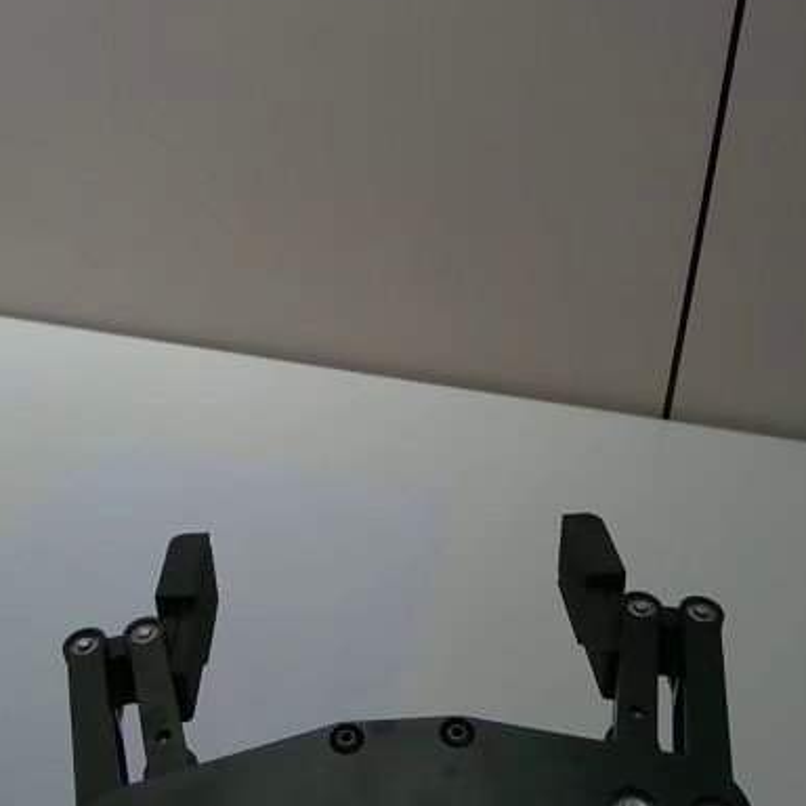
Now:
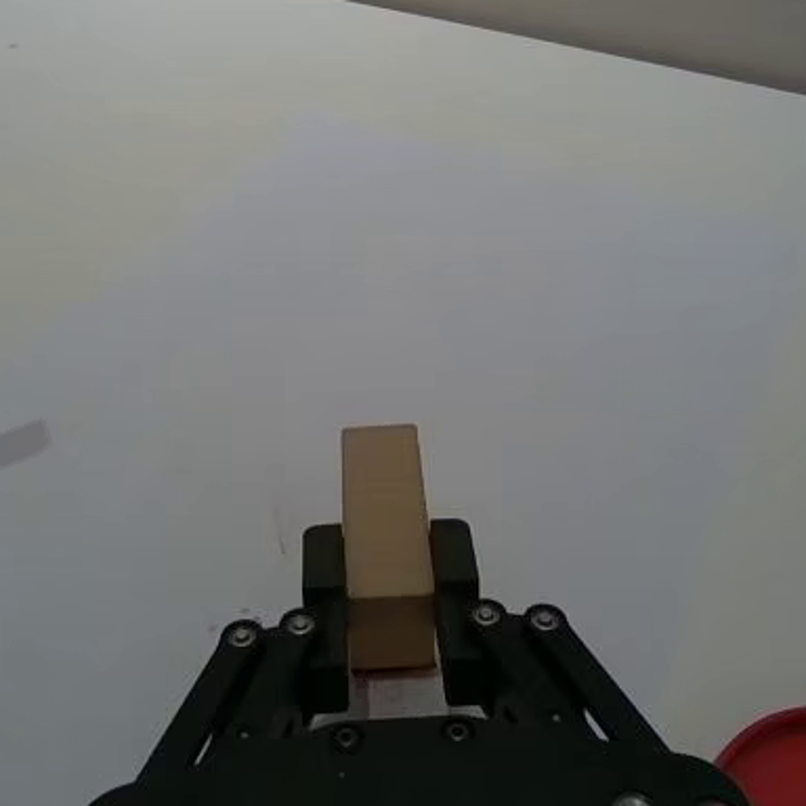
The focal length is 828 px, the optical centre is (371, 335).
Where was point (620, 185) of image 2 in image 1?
[336, 468]
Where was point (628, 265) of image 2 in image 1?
[342, 528]
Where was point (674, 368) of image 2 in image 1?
[373, 599]
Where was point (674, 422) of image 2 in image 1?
[374, 638]
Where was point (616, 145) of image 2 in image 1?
[334, 437]
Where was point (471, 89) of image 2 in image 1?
[227, 402]
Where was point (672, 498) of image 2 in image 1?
[372, 691]
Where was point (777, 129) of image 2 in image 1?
[446, 411]
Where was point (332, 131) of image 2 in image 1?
[122, 449]
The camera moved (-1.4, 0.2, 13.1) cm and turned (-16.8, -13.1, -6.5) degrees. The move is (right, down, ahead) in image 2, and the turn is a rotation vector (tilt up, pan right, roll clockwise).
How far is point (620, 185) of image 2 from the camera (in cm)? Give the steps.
In image 1: (336, 468)
Lens distortion: small
With the camera's turn undone = (336, 468) rotated by (16.8, 13.1, 6.5) degrees = (527, 229)
Shift in x = 527 - 620 = -93 px
Pixels from centre = 527 - 371 = 156 px
Depth = (focal length · move right - pixels from centre · move ahead) / shift = (828 · (-1.4) - 156 · 13.1) / (-93) = (-1159.2 - 2043.6) / (-93) = -3202.8 / (-93) = 34.4 cm
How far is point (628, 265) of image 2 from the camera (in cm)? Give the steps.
In image 1: (342, 528)
Lens distortion: small
With the camera's turn undone = (342, 528) rotated by (16.8, 13.1, 6.5) degrees = (525, 289)
Shift in x = 525 - 628 = -103 px
Pixels from centre = 525 - 371 = 154 px
Depth = (focal length · move right - pixels from centre · move ahead) / shift = (828 · (-1.4) - 154 · 13.1) / (-103) = (-1159.2 - 2017.4) / (-103) = -3176.6 / (-103) = 30.8 cm
